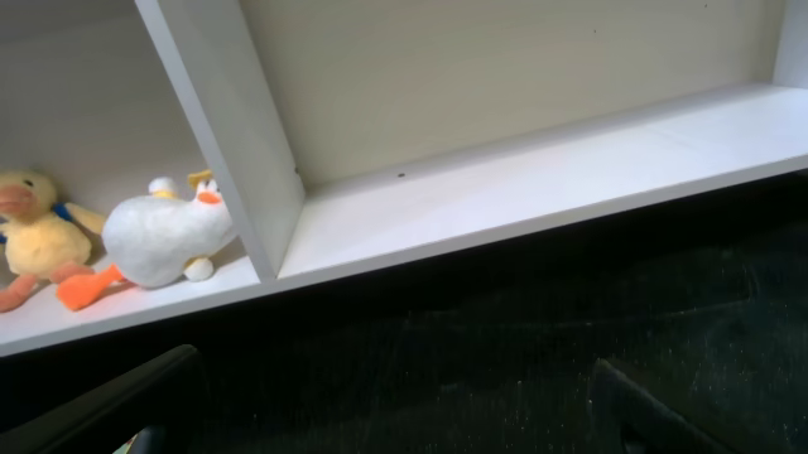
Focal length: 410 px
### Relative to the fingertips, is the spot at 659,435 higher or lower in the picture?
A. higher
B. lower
B

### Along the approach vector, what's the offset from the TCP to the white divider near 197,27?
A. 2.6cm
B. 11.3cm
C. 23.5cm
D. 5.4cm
C

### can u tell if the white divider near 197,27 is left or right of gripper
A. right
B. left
B

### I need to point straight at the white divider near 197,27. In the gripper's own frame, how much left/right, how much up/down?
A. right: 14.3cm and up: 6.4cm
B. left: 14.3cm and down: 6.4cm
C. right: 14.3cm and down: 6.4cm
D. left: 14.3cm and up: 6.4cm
D

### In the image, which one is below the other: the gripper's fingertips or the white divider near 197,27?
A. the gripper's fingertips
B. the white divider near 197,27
A

